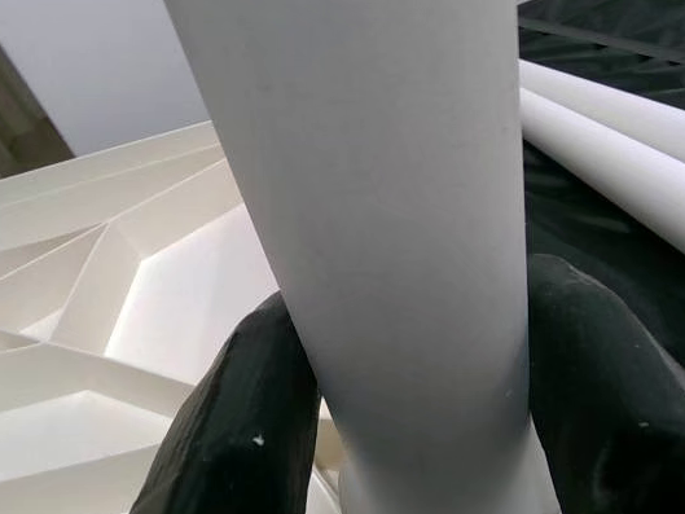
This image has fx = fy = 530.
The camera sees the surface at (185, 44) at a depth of 61 millimetres.
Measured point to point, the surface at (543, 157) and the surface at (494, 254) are 210 millimetres apart.
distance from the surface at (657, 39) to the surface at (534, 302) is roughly 338 millimetres
